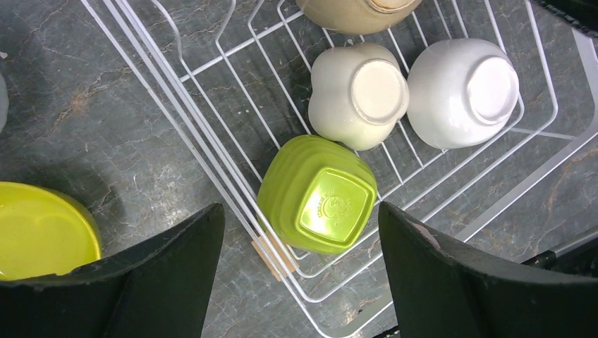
Question: So, the white bowl at 462,80 or the lime green bowl at 316,195, which would you say is farther from the gripper's fingertips?
Answer: the white bowl

Question: Left or right: which lateral move takes the gripper away from the dish rack at 262,44?
Answer: right

Question: In the picture, does the path from the lime green bowl at 316,195 to the dish rack at 262,44 go down or up?
Answer: up

